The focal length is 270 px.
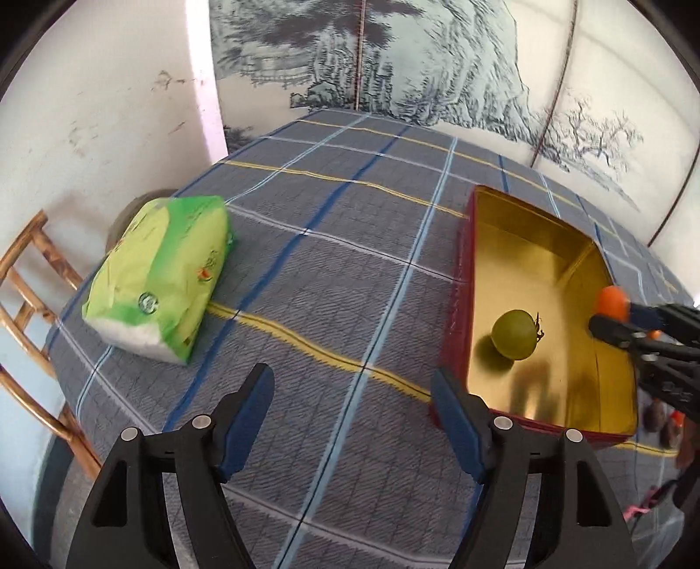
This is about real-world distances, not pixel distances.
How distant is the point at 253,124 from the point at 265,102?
3.80 inches

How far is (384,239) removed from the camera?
25.1 centimetres

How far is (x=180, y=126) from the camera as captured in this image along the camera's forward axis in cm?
63.4

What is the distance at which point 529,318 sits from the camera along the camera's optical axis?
0.543 ft

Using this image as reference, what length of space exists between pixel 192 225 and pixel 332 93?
2.077 feet

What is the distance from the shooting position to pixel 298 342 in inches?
7.08

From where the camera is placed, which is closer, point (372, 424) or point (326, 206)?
point (372, 424)

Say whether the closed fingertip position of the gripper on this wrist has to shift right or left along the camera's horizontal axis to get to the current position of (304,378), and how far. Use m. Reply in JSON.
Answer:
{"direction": "left", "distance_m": 0.029}

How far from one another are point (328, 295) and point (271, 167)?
0.779 ft

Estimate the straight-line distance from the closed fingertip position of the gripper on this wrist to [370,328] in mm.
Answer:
64

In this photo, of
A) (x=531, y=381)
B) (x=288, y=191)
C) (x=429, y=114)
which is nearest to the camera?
(x=531, y=381)

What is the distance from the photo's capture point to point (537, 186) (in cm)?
38.8

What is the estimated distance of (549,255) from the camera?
262 millimetres

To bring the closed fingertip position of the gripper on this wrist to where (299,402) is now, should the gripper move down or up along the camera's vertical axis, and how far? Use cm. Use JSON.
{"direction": "down", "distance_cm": 3.1}

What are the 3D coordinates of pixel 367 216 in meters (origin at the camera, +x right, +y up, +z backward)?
(0.018, 0.084, -0.272)

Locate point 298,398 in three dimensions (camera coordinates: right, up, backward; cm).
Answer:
(-3.3, -6.4, -15.8)

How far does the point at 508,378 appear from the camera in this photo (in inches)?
6.79

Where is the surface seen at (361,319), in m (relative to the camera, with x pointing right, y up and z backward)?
(0.008, -0.017, -0.196)

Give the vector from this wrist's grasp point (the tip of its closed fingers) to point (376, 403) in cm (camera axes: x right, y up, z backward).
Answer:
(1.6, -3.2, -2.8)

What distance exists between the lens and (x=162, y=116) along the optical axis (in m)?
0.549

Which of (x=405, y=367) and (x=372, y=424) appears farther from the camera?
(x=405, y=367)

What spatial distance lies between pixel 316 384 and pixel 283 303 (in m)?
0.067

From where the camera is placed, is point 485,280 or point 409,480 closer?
point 409,480

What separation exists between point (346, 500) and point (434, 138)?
0.572 metres

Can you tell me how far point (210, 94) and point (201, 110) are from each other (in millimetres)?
74

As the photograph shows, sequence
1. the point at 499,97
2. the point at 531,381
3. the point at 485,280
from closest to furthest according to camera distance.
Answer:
the point at 531,381 → the point at 485,280 → the point at 499,97

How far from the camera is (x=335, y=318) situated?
0.194 meters
